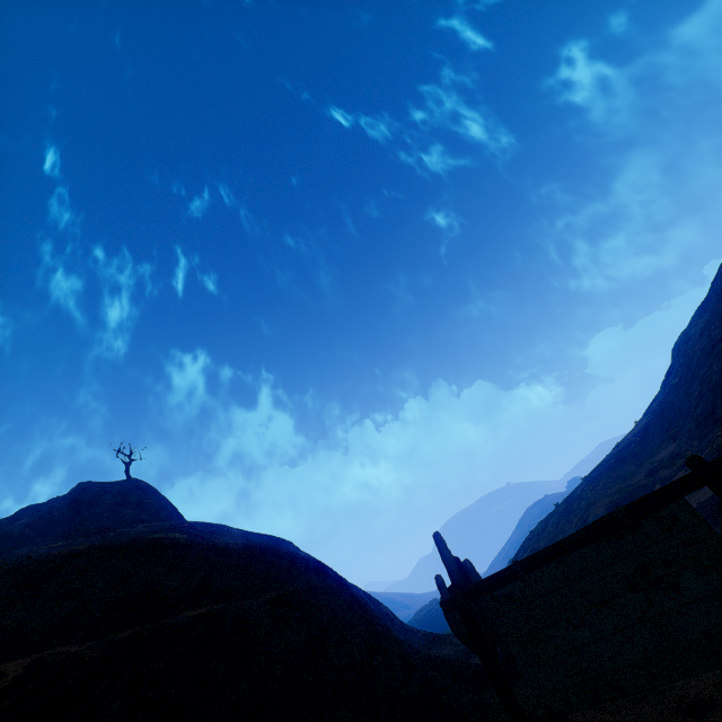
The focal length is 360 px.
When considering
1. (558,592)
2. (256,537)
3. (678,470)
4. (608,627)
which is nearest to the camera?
(608,627)

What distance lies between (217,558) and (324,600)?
3551 millimetres

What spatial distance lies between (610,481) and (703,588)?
38.2 meters

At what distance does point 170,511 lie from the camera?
29.8m

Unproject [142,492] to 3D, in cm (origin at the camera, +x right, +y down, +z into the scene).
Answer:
(-1787, 1076, 2955)

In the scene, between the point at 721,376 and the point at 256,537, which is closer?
the point at 721,376

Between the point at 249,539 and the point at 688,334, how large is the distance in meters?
48.4

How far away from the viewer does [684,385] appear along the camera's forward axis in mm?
31688

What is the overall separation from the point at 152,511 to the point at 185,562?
75.4 feet

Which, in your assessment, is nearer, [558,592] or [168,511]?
[558,592]

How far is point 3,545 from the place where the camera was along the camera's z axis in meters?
22.5

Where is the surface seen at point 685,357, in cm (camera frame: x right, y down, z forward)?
(3260, -40, 3628)

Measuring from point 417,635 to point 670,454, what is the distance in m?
21.4

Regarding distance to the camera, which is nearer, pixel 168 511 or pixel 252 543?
pixel 252 543

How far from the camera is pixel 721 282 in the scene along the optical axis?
34.6 meters

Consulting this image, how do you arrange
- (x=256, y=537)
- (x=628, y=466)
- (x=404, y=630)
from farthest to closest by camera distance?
(x=628, y=466) → (x=256, y=537) → (x=404, y=630)

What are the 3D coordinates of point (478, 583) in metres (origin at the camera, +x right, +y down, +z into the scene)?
(1.41, 2.67, 4.33)

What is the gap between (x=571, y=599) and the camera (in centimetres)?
374

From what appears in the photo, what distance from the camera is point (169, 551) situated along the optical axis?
10.1 meters

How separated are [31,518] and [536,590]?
1377 inches

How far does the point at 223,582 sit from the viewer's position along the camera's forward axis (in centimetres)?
959

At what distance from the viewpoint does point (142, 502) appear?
2859 centimetres

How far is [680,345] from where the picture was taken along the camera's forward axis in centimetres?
3991
